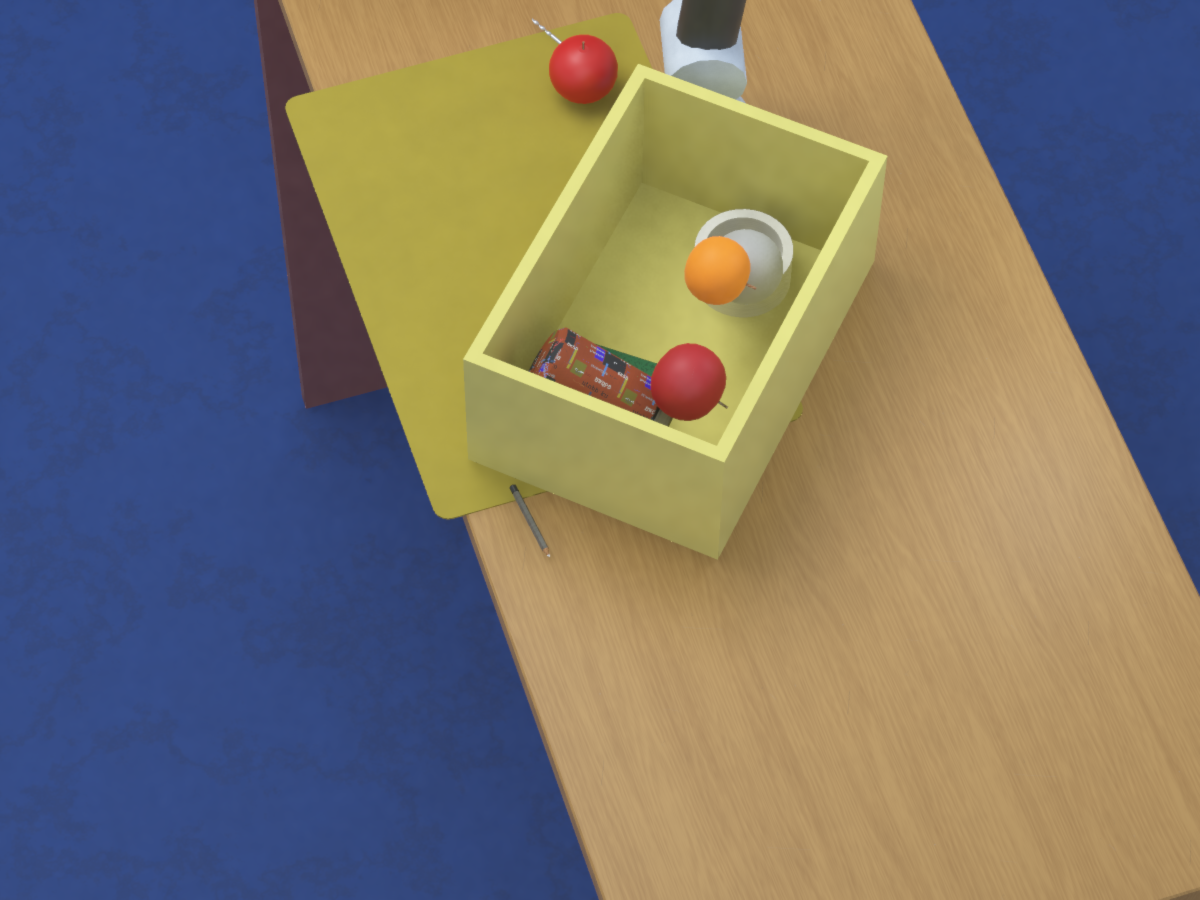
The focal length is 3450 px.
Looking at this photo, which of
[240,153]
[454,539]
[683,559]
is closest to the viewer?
[683,559]

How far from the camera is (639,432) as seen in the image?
122.19 inches

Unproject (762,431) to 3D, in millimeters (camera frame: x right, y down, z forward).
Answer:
(150, -17, 3194)

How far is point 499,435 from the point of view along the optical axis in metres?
3.219

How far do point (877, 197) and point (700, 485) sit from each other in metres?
0.365

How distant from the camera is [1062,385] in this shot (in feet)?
10.936

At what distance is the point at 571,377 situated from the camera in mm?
3173

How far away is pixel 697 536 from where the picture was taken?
10.517ft

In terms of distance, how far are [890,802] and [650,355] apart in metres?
0.524

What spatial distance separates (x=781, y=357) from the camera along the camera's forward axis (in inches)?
123.91

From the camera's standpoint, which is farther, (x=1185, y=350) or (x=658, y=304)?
(x=1185, y=350)

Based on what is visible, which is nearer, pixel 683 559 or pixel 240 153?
pixel 683 559

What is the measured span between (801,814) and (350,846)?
1.101 m

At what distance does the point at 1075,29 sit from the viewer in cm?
474.1

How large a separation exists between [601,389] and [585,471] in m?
0.080

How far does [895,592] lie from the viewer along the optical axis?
320.8 centimetres

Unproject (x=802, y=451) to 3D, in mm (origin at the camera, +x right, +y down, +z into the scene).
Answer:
(193, 1, 3291)

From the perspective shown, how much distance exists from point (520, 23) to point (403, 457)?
923mm

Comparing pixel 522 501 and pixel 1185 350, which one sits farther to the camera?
pixel 1185 350

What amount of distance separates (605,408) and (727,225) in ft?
1.138

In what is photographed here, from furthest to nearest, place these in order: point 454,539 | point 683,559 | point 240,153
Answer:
point 240,153
point 454,539
point 683,559

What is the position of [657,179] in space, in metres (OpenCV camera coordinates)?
(0.057, -0.270, 3.439)

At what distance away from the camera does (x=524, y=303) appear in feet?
10.539
